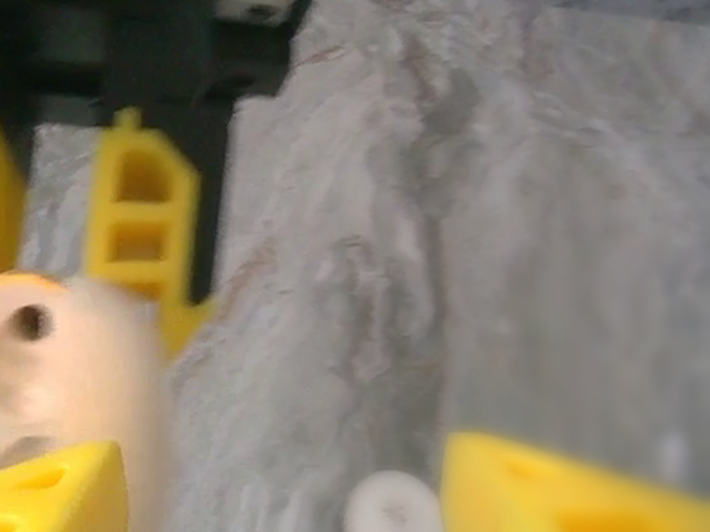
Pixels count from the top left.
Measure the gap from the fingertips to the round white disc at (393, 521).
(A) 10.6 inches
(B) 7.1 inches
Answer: (A) 10.6 inches
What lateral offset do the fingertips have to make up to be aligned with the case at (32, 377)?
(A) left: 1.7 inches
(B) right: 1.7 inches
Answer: (A) left: 1.7 inches
